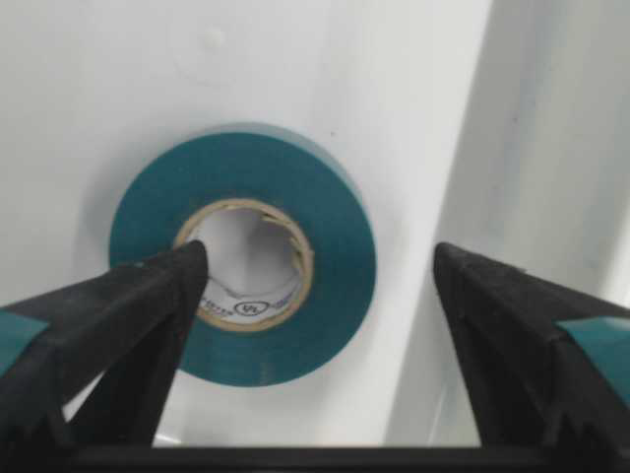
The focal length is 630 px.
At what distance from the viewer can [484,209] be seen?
0.175 m

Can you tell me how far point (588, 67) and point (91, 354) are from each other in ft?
0.424

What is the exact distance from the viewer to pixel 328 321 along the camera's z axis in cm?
16.6

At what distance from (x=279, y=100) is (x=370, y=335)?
7.4 centimetres

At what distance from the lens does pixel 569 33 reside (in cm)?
15.7

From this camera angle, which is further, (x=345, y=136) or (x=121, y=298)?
(x=345, y=136)

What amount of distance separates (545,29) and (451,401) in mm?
109

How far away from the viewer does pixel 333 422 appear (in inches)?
7.68

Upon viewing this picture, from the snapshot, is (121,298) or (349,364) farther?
(349,364)

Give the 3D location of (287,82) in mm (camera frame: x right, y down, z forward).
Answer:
(-5, -40, 168)

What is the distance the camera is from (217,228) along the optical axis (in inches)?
6.92

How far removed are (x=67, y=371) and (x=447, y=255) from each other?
8.9cm

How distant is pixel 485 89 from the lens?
0.167m

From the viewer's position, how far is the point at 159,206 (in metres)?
0.158

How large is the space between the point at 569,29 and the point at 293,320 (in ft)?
0.336

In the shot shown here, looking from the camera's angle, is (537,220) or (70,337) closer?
(70,337)

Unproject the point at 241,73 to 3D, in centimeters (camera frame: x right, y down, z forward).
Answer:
(-1.7, -4.2, 16.8)

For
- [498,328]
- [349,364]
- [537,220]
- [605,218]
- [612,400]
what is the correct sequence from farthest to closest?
[349,364] > [537,220] > [605,218] > [498,328] > [612,400]

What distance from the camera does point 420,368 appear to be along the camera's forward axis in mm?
189

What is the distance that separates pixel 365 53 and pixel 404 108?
0.059 feet

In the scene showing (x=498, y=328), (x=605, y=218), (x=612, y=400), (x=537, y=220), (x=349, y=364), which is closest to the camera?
(x=612, y=400)

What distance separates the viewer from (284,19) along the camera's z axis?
0.538 feet

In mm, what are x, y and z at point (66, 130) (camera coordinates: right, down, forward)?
(-66, -28, 173)
